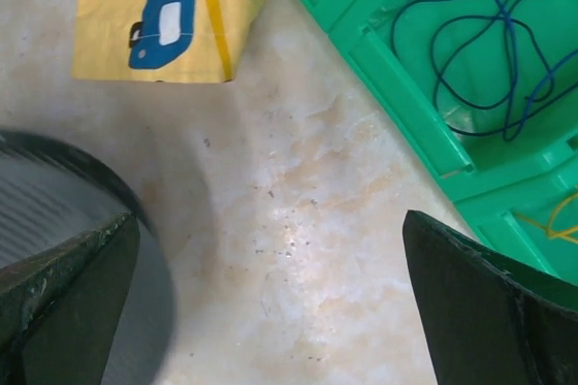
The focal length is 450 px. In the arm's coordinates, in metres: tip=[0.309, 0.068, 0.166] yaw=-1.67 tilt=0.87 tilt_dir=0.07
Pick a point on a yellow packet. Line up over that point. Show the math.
Yellow packet: at (163, 0)
Where the gripper would land: (317, 186)
Gap right in the image ~ -0.082 m
Gap up in the image ~ 0.108 m
Image right, in the arm's axes = (cos(yaw), sin(yaw)) = (cos(-1.67), sin(-1.67)) = (-0.099, -0.995)
Image up, in the arm's axes = (-sin(yaw), cos(yaw)) = (0.995, -0.099)
Move = gap right * image right + gap up * image up = -0.082 * (-0.099, -0.995) + 0.108 * (0.995, -0.099) = (0.116, 0.071) m
Goal = tip + move = (0.309, 0.068) + (0.116, 0.071) = (0.425, 0.139) m
Distance to move = sqrt(0.116**2 + 0.071**2) = 0.136 m
Lined up already (within 0.02 m)? 0.136 >= 0.02, so no
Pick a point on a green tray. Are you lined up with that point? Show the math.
Green tray: at (380, 61)
Where the gripper would land: (317, 186)
Gap right in the image ~ 0.039 m
Gap up in the image ~ 0.072 m
Image right, in the arm's axes = (cos(yaw), sin(yaw)) = (cos(-1.67), sin(-1.67)) = (-0.099, -0.995)
Image up, in the arm's axes = (-sin(yaw), cos(yaw)) = (0.995, -0.099)
Move = gap right * image right + gap up * image up = 0.039 * (-0.099, -0.995) + 0.072 * (0.995, -0.099) = (0.068, -0.046) m
Goal = tip + move = (0.309, 0.068) + (0.068, -0.046) = (0.377, 0.022) m
Distance to move = sqrt(0.068**2 + (-0.046)**2) = 0.082 m
Lined up (within 0.02 m)? 0.082 >= 0.02, so no
